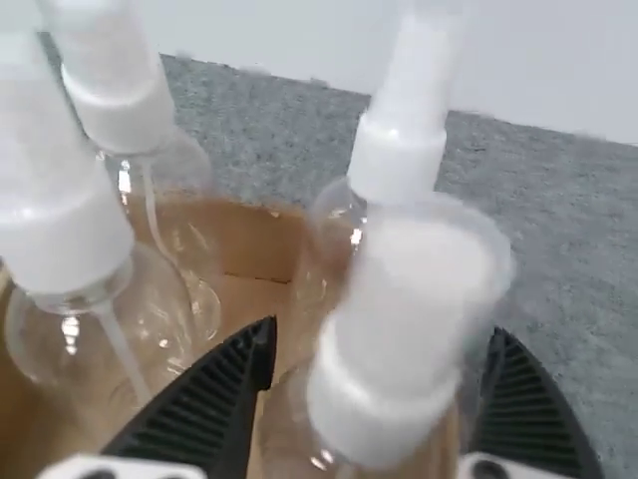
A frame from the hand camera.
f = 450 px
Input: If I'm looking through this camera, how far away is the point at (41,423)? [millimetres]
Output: 185 mm
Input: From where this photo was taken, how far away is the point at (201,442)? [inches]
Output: 3.4 in
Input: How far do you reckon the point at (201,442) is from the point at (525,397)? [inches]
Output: 2.5 in
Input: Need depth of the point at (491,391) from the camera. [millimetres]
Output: 91 mm
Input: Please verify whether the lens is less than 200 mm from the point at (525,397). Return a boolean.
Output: true
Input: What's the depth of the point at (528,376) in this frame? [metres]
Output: 0.094 m
